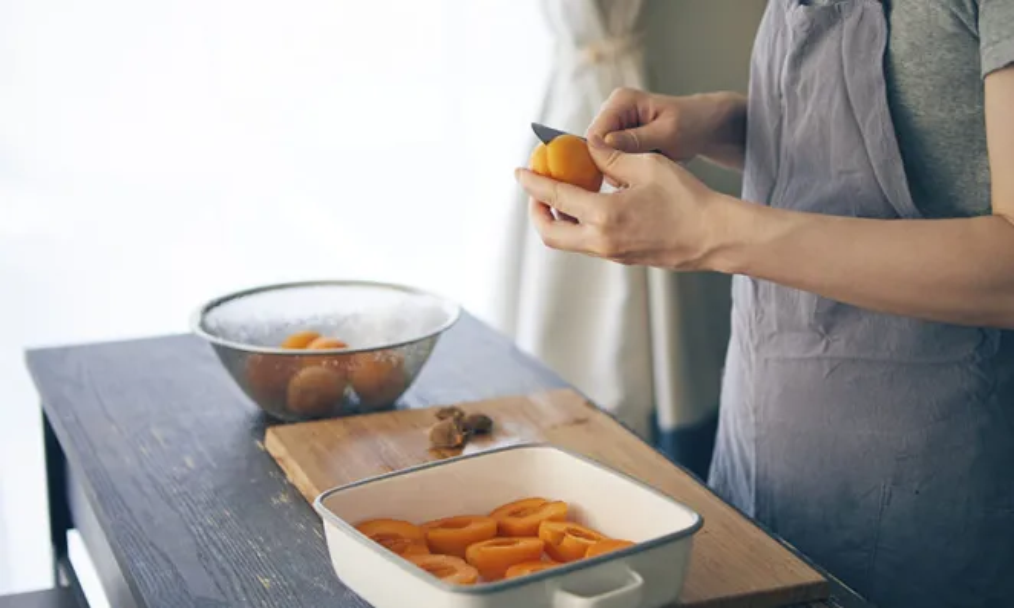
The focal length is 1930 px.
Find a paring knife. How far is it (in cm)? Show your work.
Position in the image: (556, 134)
Endpoints: (532, 129), (660, 152)
Size in the image = √((660 − 532)² + (152 − 129)²) = 130 px
Real size ≈ 10.0 cm
Depth = focal length × real size ÷ size in the image = 1930 × 10.0 ÷ 130 = 148.5 cm
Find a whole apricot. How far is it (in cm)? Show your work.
Position in the image: (567, 163)
Endpoints: (535, 149), (601, 176)
Size in the image = √((601 − 535)² + (176 − 149)²) = 71 px
Real size ≈ 5.3 cm
Depth = focal length × real size ÷ size in the image = 1930 × 5.3 ÷ 71 = 144.1 cm
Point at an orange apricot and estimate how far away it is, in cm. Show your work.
Position in the image: (503, 555)
Endpoints: (467, 561), (544, 545)
Size in the image = √((544 − 467)² + (561 − 545)²) = 79 px
Real size ≈ 5.0 cm
Depth = focal length × real size ÷ size in the image = 1930 × 5.0 ÷ 79 = 122.2 cm
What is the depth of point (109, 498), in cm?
142.6
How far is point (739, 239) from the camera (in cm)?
136.2
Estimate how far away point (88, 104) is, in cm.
215.0
